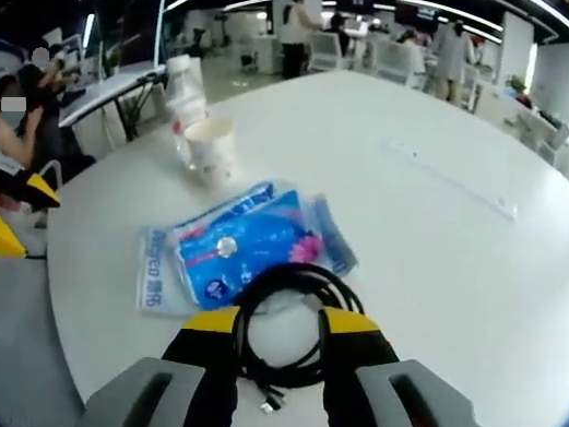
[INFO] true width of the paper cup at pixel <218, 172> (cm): 5
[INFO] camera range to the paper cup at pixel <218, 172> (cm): 29
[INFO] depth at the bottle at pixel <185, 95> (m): 0.27
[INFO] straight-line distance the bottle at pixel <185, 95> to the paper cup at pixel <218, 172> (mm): 118
